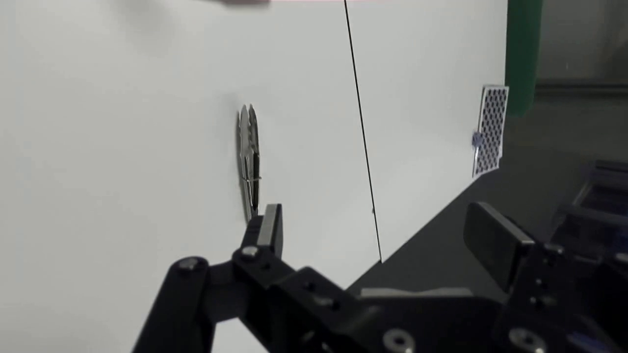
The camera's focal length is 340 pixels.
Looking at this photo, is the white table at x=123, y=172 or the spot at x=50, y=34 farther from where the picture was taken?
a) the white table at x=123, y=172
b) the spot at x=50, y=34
a)
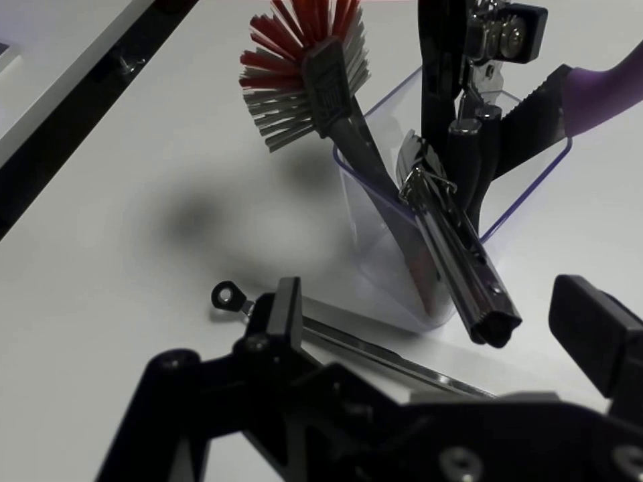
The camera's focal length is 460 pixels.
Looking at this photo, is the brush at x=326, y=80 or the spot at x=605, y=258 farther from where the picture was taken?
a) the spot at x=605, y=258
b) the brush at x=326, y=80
a)
